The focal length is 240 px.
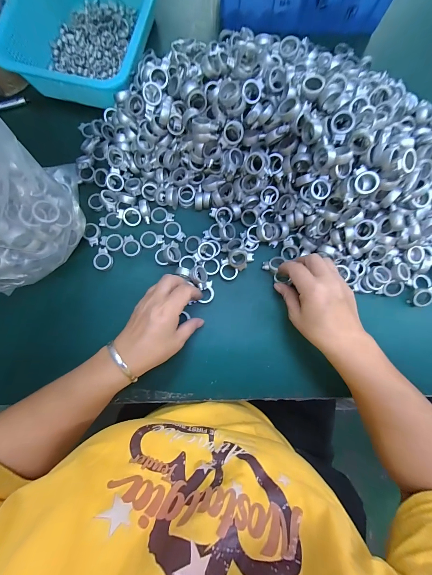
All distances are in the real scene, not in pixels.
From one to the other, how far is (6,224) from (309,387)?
1.341 ft

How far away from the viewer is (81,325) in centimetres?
35.6

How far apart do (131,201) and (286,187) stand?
225mm

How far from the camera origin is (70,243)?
313mm

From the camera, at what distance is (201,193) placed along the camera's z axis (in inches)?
14.01

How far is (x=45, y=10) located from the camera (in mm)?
397

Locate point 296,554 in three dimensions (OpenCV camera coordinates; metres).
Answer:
(0.054, 0.181, 0.164)

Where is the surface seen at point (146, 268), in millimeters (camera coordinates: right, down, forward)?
(-103, -28, 359)

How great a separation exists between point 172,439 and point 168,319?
117 mm

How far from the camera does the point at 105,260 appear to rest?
352 millimetres

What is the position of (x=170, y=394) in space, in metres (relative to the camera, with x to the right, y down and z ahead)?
(-0.062, 0.146, 0.330)

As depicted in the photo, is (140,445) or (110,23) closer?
(140,445)

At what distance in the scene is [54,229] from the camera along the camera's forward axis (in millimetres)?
285

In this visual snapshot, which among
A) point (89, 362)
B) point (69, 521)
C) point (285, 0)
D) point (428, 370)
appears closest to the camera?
point (69, 521)

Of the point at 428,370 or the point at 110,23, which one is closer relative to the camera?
the point at 428,370

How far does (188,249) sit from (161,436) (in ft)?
0.77

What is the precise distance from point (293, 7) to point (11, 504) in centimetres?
69.6

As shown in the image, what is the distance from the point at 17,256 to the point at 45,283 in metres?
0.09

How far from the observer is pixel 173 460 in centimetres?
20.9

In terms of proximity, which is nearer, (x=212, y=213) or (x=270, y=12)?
(x=212, y=213)

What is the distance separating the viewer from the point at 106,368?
11.19 inches

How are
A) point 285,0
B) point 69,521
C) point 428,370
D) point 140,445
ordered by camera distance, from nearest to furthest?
point 69,521, point 140,445, point 428,370, point 285,0

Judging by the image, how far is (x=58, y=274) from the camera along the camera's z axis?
35.5 centimetres
